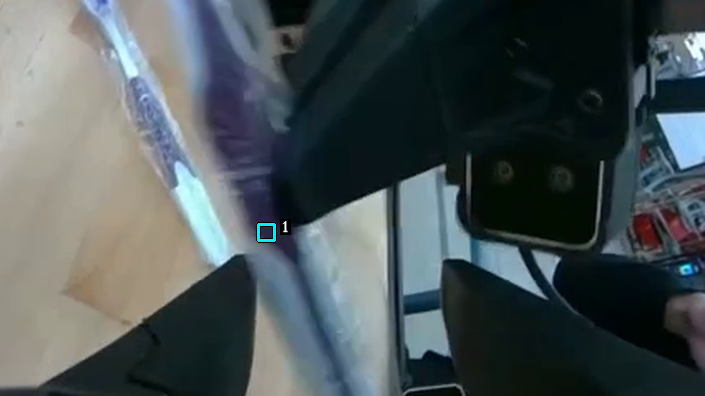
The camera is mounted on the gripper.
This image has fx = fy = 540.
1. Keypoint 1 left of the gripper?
Yes.
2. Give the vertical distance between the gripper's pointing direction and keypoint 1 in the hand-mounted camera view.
1.8 centimeters up.
